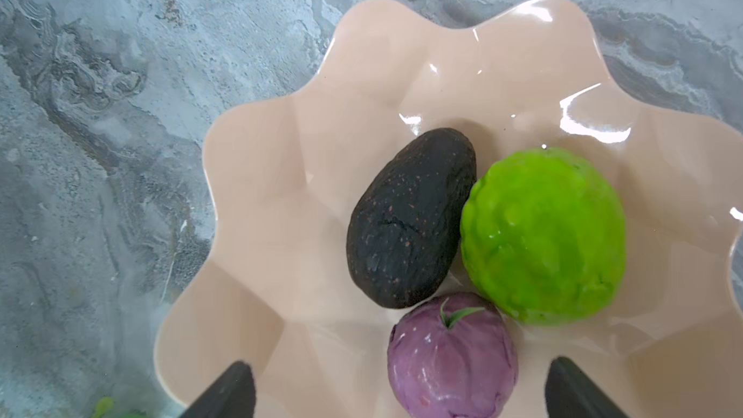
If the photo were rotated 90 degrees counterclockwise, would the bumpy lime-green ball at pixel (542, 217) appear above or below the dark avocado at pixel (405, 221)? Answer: above
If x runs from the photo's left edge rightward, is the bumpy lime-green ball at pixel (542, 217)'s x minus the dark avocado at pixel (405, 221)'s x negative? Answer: no
